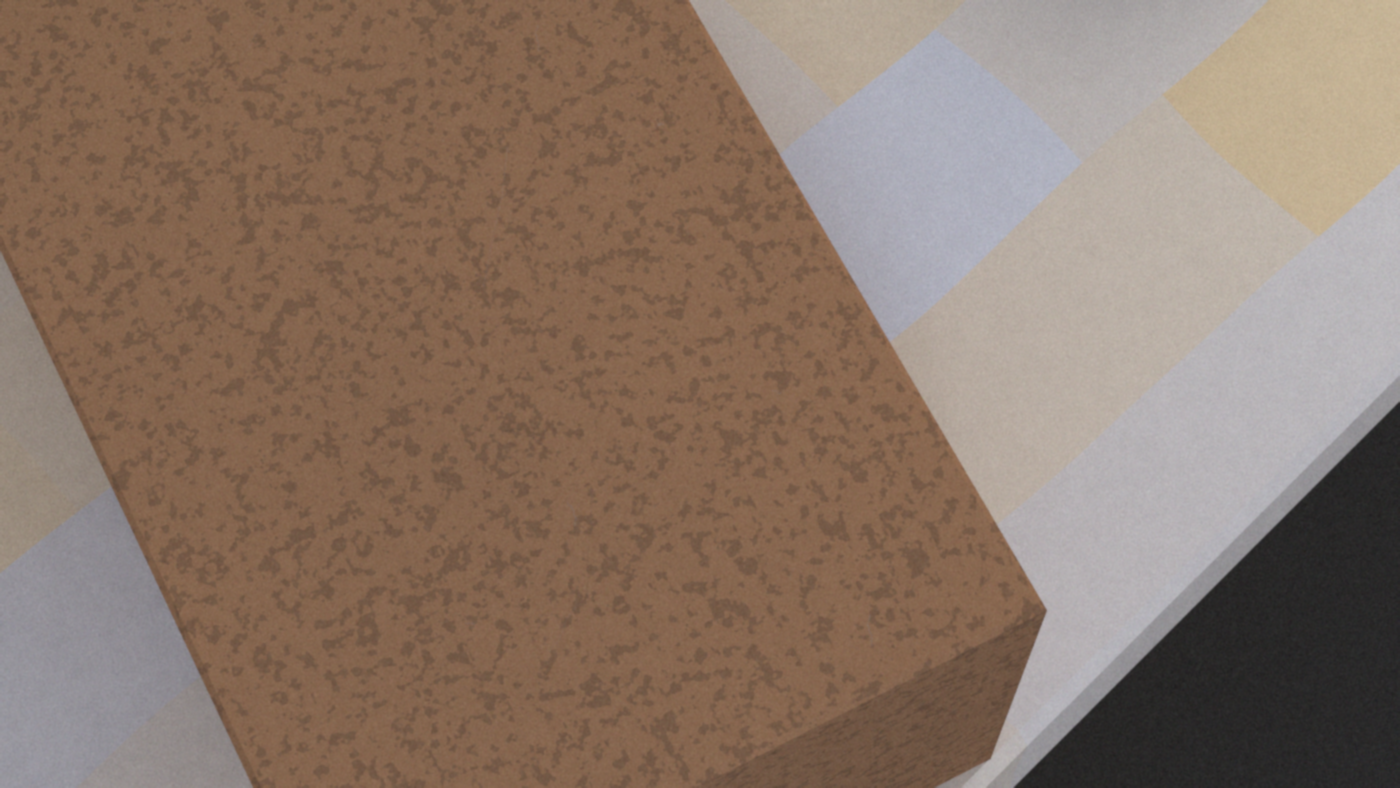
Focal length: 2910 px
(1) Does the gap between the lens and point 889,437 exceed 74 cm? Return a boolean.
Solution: False
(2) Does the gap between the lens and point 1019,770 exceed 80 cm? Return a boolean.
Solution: False
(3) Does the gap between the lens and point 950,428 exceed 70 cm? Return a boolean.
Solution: False
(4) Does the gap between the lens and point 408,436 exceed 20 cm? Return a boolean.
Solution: True
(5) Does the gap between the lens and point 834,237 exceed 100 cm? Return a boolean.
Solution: False
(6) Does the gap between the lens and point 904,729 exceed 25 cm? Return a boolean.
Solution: True
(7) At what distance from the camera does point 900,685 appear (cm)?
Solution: 31.2 cm
